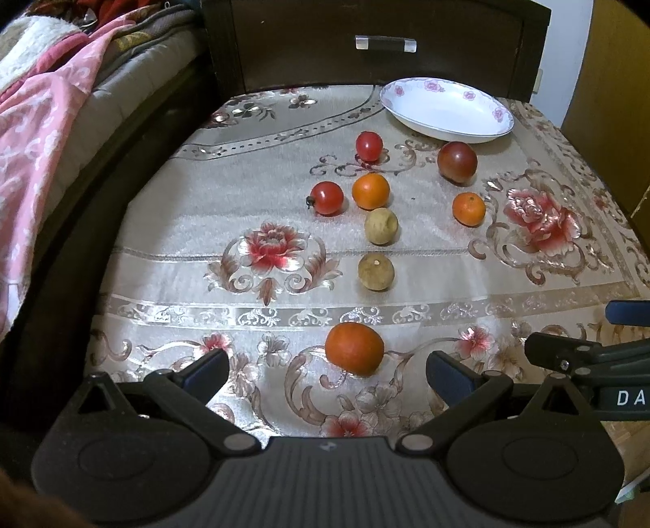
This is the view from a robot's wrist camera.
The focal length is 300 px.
The depth at the slick embroidered tablecloth located at (170, 243) is 24.5 cm.
The depth at the white plate located at (447, 121) is 34.3 cm.
The depth at the larger dark tomato located at (456, 162) is 25.8 cm.
The depth at the point at (239, 416) is 17.2 cm.
